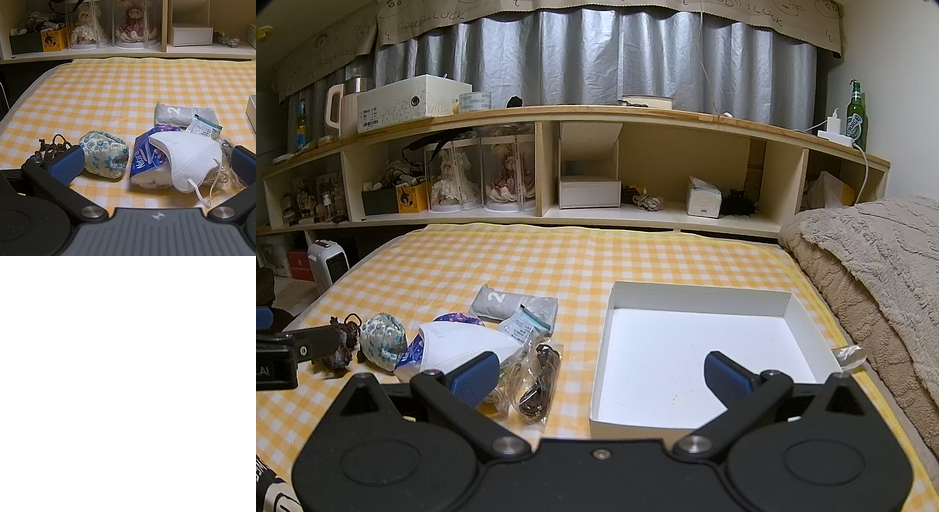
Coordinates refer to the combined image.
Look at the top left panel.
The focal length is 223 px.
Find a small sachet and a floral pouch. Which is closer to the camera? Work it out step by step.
Small sachet: pixel (203, 125), depth ≈ 45.7 cm
Floral pouch: pixel (105, 157), depth ≈ 33.8 cm
Comparison: 33.8 < 45.7
Answer: floral pouch
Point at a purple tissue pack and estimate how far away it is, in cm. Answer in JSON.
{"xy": [146, 161], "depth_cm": 32.8}
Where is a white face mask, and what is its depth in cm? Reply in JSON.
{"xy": [189, 157], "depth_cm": 31.8}
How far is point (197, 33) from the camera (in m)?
0.847
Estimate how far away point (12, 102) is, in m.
0.879
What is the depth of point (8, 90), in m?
0.848
